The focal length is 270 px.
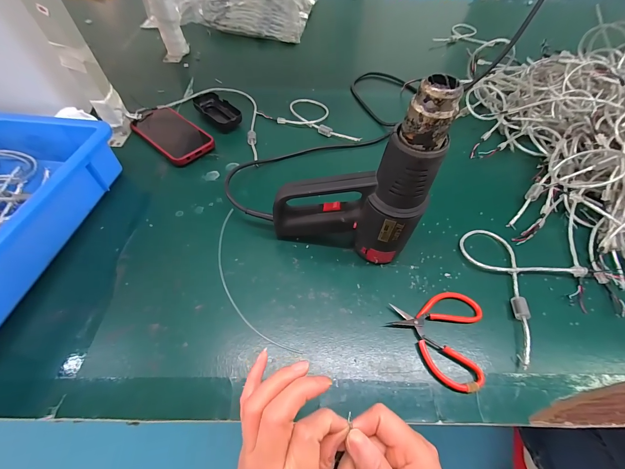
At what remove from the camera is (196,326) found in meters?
0.325

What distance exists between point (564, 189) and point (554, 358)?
272mm

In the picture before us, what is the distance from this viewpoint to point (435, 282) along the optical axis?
366 mm

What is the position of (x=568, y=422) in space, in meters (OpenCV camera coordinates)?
(0.263, 0.193, 0.282)

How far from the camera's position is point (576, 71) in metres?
0.522

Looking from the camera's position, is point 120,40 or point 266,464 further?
point 120,40

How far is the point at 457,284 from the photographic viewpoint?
0.364 meters

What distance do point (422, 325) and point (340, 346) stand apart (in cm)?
10.1

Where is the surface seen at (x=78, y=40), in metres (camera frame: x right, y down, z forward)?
(-0.339, -0.282, 0.397)

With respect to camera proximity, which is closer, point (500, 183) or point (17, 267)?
point (17, 267)

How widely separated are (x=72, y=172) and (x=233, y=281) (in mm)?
250

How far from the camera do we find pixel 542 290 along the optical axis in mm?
360

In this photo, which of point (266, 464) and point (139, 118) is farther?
point (139, 118)

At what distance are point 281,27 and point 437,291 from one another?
77.6cm

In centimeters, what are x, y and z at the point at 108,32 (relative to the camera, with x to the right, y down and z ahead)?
(-57.1, -56.5, 76.7)

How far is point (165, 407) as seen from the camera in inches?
10.92

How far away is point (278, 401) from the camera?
176 millimetres

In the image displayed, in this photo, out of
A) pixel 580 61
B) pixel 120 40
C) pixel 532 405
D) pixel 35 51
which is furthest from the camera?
pixel 120 40

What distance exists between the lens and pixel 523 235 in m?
0.403

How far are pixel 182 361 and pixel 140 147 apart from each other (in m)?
0.393

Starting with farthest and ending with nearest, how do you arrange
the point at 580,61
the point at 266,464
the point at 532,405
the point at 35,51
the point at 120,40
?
the point at 120,40
the point at 580,61
the point at 35,51
the point at 532,405
the point at 266,464

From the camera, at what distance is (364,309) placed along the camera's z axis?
0.342m

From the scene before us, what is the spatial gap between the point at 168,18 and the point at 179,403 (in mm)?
767
